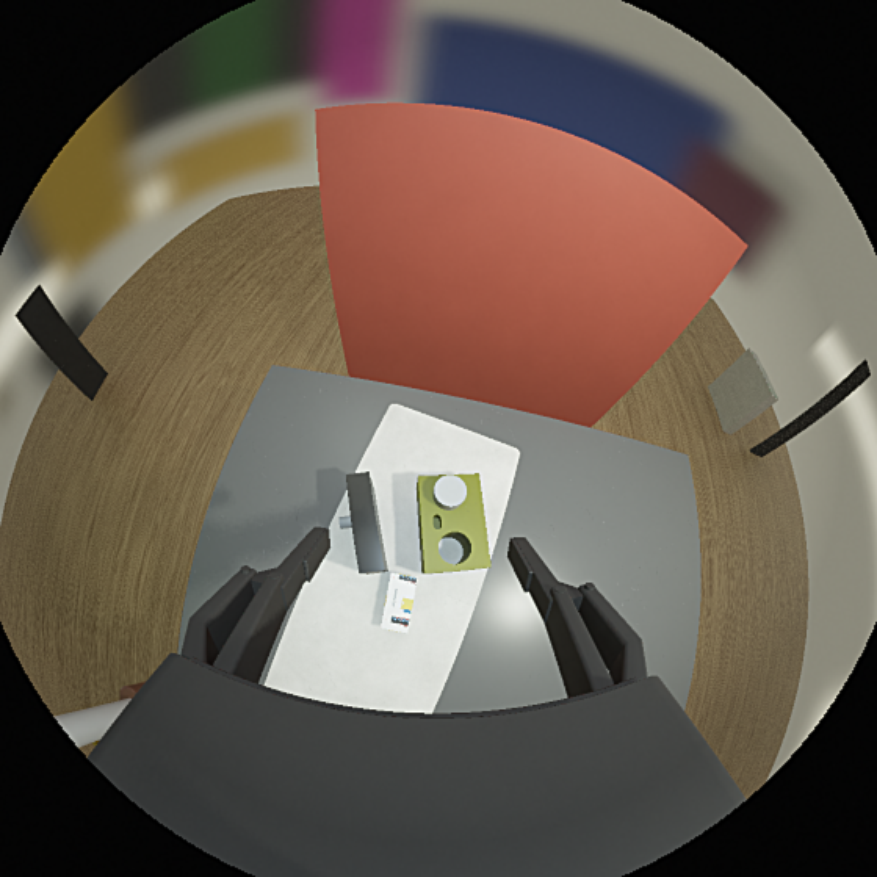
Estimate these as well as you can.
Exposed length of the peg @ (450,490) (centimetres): 2.0
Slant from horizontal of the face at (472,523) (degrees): 0
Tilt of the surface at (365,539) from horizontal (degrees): 0
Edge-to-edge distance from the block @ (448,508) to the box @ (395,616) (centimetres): 0.7
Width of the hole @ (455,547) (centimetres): 3.8
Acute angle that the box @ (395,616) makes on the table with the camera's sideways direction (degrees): 81
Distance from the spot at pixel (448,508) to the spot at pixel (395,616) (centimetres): 14.5
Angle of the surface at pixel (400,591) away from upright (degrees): 90
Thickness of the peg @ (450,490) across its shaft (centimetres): 3.6
